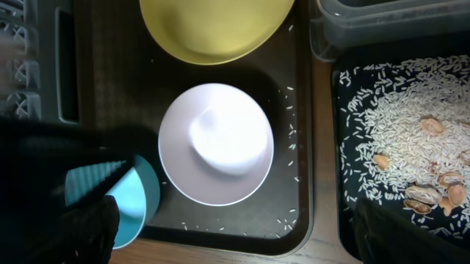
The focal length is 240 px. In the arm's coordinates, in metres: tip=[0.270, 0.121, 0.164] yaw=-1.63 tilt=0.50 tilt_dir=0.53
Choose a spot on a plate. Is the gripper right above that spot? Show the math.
Plate: pixel (217, 182)
Spot straight below the gripper: (280, 161)
Error right in the image ≈ -0.069 m
Error up in the image ≈ -0.027 m
Image right, in the arm's axes = (cos(yaw), sin(yaw)) = (cos(-1.63), sin(-1.63)) = (-0.059, -0.998)
Image up, in the arm's axes = (-sin(yaw), cos(yaw)) = (0.998, -0.059)
Move = error right × image right + error up × image up = -0.069 × (-0.059, -0.998) + (-0.027) × (0.998, -0.059) = (-0.023, 0.070) m
New position = tip + move = (0.270, 0.121) + (-0.023, 0.070) = (0.247, 0.191) m
Distance to move = √((-0.023)² + 0.070²) = 0.074 m
Lined up (within 0.02 m)? 0.074 ≥ 0.02, so no
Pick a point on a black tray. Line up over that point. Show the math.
Black tray: pixel (133, 78)
Spot straight below the gripper: (280, 161)
Error right in the image ≈ -0.188 m
Error up in the image ≈ 0.100 m
Image right, in the arm's axes = (cos(yaw), sin(yaw)) = (cos(-1.63), sin(-1.63)) = (-0.059, -0.998)
Image up, in the arm's axes = (-sin(yaw), cos(yaw)) = (0.998, -0.059)
Move = error right × image right + error up × image up = -0.188 × (-0.059, -0.998) + 0.100 × (0.998, -0.059) = (0.111, 0.182) m
New position = tip + move = (0.270, 0.121) + (0.111, 0.182) = (0.381, 0.303) m
Distance to move = √(0.111² + 0.182²) = 0.213 m
Lined up already (within 0.02 m)? 0.213 ≥ 0.02, so no
